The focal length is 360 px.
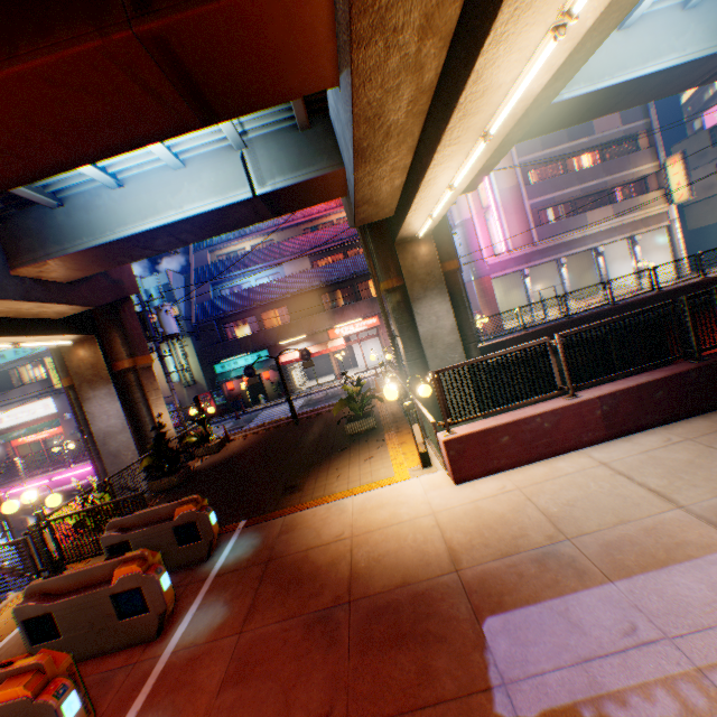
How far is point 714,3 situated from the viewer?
9406mm

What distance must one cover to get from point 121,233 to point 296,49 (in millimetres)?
7276

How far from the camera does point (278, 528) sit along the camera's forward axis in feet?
24.0

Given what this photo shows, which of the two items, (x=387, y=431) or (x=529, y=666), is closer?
(x=529, y=666)

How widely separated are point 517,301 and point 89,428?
113 ft

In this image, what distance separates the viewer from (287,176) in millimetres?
9734

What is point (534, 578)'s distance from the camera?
426 cm

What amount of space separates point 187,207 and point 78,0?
221 inches

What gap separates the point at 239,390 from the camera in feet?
95.5

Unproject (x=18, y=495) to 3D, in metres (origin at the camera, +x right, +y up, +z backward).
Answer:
(-17.22, -6.95, -18.16)

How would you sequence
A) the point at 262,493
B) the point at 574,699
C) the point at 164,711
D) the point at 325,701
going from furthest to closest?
the point at 262,493
the point at 164,711
the point at 325,701
the point at 574,699

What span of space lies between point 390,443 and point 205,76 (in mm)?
8862

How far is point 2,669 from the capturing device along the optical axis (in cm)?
355

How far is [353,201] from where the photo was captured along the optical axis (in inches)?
398

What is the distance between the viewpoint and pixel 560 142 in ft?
86.9

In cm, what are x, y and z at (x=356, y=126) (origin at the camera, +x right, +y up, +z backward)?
(-3, 407, -627)

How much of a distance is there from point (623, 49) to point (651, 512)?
11.7 m

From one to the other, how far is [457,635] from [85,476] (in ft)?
68.1

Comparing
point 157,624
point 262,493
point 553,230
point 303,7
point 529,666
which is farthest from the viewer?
point 553,230

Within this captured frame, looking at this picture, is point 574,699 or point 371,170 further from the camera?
point 371,170

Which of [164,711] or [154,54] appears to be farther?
[154,54]

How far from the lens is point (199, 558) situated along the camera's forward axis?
6898 mm

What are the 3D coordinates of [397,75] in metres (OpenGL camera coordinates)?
(0.57, 4.15, -5.27)
